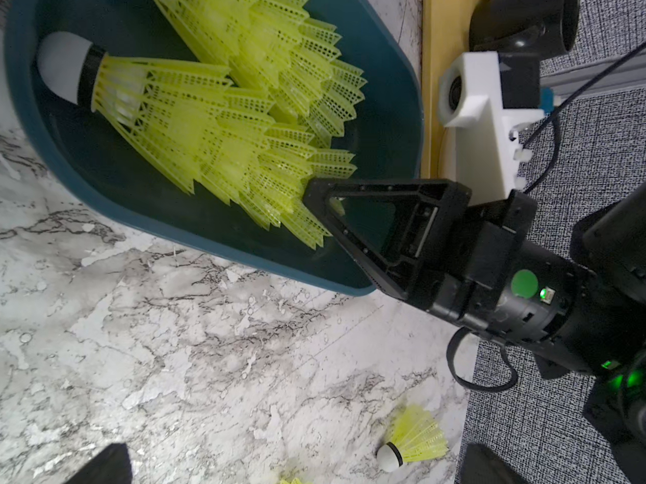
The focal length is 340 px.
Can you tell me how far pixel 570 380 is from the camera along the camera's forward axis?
595 millimetres

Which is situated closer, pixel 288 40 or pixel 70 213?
pixel 70 213

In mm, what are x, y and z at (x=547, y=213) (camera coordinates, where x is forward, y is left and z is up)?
(666, -398, 45)

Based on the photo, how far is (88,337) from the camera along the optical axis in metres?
0.170

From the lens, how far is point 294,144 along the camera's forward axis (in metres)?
0.200

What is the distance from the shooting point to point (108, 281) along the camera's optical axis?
0.176m

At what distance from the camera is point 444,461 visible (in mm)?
558

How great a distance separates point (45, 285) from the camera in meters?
0.155

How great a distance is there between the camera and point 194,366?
0.715ft

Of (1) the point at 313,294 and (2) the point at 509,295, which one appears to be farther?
(1) the point at 313,294

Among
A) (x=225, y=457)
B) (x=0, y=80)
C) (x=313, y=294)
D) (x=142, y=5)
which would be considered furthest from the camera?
(x=313, y=294)

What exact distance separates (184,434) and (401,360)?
0.280m

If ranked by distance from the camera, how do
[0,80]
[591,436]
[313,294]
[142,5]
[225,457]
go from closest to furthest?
[0,80] → [142,5] → [225,457] → [313,294] → [591,436]

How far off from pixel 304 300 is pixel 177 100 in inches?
7.12

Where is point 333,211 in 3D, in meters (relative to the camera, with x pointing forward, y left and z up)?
(0.191, -0.005, 0.015)

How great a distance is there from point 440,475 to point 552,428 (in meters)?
0.206

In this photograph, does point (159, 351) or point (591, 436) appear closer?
point (159, 351)

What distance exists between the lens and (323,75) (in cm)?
20.6

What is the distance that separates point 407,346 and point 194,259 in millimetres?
307

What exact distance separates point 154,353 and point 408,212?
6.63 inches

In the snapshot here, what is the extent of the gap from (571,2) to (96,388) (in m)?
0.591

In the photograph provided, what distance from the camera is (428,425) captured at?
402 mm

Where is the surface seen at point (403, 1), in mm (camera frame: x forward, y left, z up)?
(358, -75, 217)
